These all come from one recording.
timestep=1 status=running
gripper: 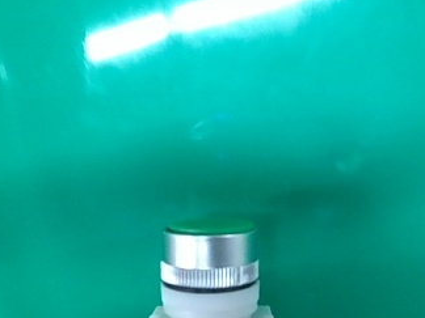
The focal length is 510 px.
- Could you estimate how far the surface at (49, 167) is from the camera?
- The camera is 17.7 centimeters from the surface at (49, 167).
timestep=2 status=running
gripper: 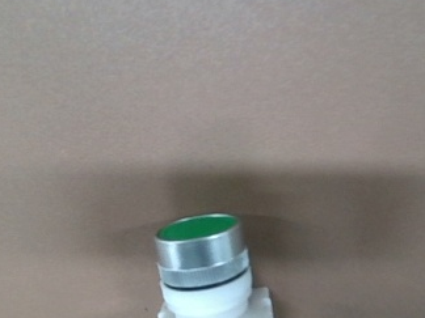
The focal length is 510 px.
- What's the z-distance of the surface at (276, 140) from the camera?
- Close to 16.1 centimeters.
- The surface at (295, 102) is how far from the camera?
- It's roughly 15.9 centimeters from the lens.
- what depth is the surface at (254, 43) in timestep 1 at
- Looks like 17.1 centimeters.
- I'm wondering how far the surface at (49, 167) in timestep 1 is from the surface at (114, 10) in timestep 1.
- Somewhere around 5.6 centimeters.
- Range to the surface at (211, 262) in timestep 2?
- The depth is 14.4 centimeters.
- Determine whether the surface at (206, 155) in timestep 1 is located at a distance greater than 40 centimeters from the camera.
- no
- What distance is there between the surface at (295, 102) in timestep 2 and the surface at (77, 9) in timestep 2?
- It's about 7.1 centimeters.
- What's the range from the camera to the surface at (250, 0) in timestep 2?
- It's about 15.4 centimeters away.
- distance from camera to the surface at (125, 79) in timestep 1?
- Maybe 17.3 centimeters.
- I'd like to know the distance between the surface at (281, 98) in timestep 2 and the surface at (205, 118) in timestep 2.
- I'd say 2.4 centimeters.
